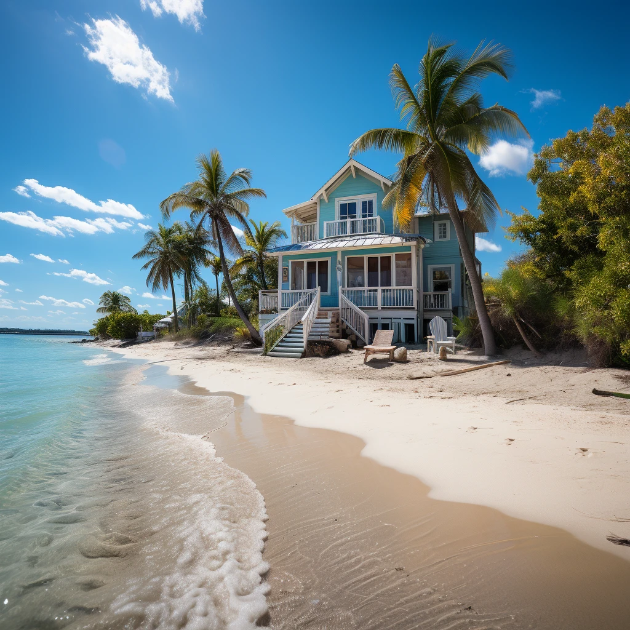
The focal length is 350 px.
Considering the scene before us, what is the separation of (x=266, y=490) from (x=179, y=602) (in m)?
1.33

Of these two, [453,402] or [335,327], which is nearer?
[453,402]

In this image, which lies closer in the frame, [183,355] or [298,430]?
[298,430]

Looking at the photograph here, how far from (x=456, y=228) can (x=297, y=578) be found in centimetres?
1171

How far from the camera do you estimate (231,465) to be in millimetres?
3881

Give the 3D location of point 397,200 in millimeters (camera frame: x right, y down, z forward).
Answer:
(2979, -4131, 12719)

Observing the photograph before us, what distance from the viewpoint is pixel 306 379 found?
360 inches

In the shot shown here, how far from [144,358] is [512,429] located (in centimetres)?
1974

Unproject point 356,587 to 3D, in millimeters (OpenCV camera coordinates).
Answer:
(230, 1509, 1953)

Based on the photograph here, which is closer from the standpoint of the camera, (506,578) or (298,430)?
(506,578)

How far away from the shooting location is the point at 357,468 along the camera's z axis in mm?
3559

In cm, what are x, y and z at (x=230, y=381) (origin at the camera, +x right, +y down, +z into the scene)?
(-234, 183, 976)

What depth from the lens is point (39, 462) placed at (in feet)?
14.4

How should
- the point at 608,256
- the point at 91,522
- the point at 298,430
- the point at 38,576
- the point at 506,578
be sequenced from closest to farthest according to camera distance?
the point at 506,578 < the point at 38,576 < the point at 91,522 < the point at 298,430 < the point at 608,256

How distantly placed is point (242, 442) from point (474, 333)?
963cm

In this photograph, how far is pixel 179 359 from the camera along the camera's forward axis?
17.4 m

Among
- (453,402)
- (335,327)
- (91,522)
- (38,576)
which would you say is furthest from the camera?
(335,327)

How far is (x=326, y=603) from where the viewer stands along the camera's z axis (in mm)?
1856

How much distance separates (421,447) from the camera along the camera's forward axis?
391cm

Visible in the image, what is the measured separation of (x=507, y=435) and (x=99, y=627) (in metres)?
3.95

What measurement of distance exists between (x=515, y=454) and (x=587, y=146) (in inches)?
413

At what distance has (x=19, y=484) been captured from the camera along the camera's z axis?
150 inches

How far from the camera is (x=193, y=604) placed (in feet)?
6.36
